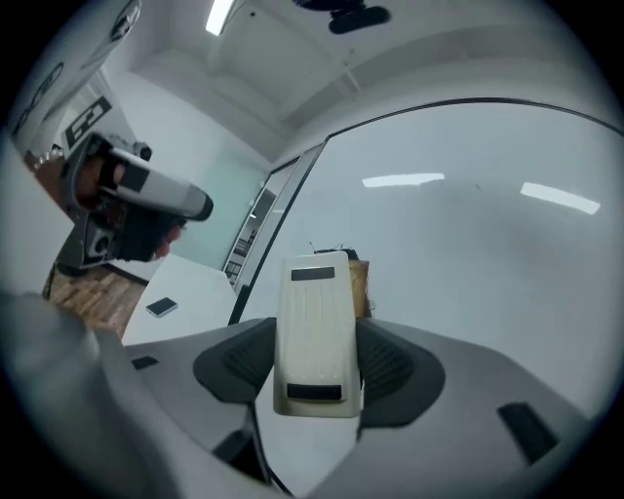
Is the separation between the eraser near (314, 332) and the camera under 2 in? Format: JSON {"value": false}
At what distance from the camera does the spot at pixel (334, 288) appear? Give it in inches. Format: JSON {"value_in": 3.8}
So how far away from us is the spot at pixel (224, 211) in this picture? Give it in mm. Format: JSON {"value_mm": 1865}
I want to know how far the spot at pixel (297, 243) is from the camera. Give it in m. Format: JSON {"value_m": 0.320}
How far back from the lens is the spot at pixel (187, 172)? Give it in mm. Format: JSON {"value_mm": 1432}
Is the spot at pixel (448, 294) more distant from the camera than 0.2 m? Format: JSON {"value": false}
